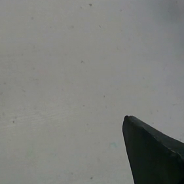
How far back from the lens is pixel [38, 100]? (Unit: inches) 15.1 in.
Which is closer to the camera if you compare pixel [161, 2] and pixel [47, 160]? Pixel [47, 160].
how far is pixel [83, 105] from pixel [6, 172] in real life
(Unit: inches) 6.1 in.
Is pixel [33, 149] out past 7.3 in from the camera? Yep.
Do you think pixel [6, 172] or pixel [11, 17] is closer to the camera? Pixel [6, 172].
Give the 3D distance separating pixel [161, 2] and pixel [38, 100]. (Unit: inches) 15.2 in.
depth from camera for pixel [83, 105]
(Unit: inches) 16.5 in.
